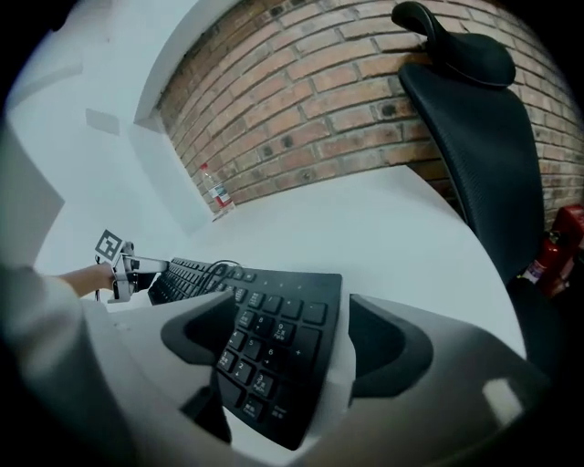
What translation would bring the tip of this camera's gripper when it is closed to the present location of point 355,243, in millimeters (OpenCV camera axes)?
(84, -36, 53)

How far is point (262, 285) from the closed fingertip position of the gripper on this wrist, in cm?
1.9

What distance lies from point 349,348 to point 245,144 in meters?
0.55

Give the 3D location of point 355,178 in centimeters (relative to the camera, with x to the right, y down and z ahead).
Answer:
(16.6, -13.3, 33.0)

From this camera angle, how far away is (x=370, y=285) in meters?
0.11

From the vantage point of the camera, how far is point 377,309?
0.172 feet

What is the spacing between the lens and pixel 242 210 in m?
0.50

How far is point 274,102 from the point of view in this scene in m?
0.31

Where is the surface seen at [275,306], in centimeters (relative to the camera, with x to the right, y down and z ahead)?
(-1.2, 5.8, 9.5)

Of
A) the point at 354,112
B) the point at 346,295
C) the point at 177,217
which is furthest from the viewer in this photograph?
the point at 177,217

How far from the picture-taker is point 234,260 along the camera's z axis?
9.37 inches

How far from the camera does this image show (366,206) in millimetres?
211

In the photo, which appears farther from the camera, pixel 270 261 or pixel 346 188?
pixel 346 188

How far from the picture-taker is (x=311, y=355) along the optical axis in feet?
0.21

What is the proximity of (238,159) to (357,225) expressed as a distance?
47.8 cm

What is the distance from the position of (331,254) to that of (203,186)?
725mm

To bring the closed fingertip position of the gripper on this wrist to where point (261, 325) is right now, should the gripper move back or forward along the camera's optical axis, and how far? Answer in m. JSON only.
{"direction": "back", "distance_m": 0.018}

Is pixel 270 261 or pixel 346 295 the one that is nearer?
pixel 346 295

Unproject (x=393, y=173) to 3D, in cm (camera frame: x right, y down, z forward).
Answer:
(23.9, -13.0, 26.9)

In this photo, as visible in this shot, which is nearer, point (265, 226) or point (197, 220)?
point (265, 226)

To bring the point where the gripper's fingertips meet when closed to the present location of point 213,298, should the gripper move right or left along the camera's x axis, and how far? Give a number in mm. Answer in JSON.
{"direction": "left", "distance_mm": 34}

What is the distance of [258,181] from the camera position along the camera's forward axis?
1.633 feet

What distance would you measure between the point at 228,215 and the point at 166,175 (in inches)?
16.79

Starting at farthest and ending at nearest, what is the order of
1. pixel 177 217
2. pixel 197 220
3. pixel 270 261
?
pixel 197 220 → pixel 177 217 → pixel 270 261

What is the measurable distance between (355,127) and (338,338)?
1.375 feet

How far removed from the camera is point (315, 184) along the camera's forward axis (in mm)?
407

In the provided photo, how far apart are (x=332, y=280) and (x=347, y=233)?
0.10 meters
